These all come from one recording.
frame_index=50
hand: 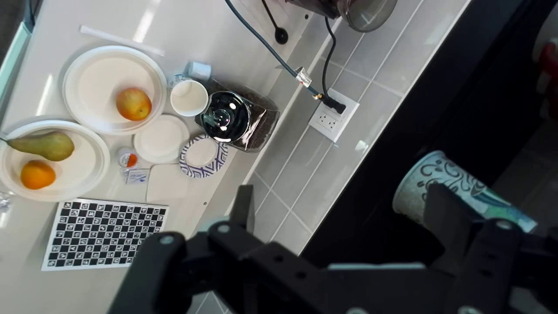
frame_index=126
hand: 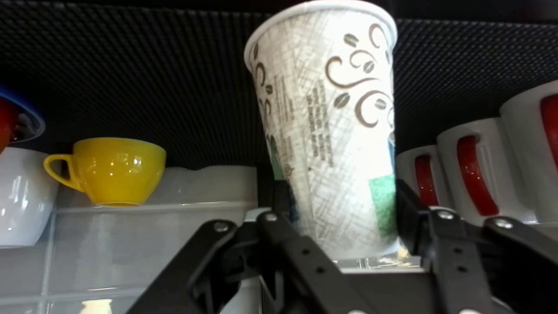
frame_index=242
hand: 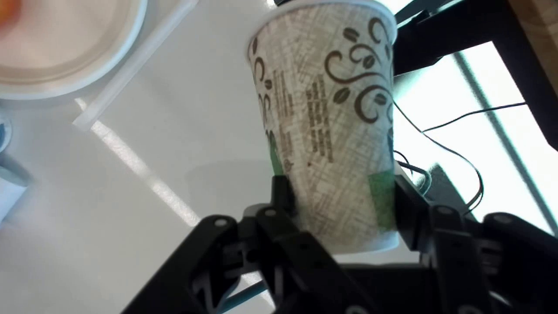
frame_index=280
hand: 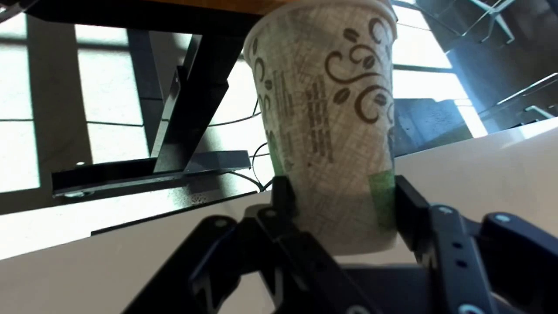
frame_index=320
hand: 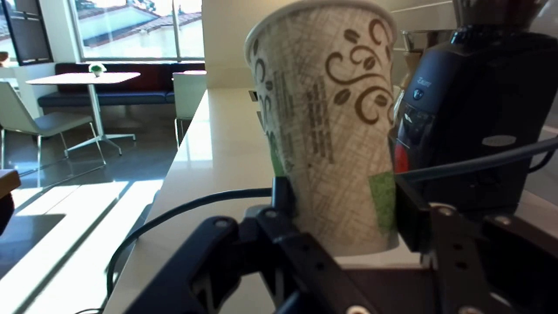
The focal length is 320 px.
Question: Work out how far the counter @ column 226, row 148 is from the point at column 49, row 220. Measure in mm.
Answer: 1616

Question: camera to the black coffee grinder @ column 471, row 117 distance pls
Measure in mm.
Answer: 359

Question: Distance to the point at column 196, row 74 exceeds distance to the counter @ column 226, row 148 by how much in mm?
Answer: 1764

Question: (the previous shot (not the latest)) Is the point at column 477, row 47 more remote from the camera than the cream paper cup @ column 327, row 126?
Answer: yes

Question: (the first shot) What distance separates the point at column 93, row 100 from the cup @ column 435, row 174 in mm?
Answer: 737

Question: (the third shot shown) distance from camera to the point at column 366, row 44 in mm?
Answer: 144

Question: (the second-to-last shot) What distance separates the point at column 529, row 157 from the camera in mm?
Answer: 628

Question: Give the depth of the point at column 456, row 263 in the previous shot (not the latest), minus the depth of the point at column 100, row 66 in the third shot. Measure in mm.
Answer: -216

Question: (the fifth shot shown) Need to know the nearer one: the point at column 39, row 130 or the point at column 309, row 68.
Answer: point at column 309, row 68

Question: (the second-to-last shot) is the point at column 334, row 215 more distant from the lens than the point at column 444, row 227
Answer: yes

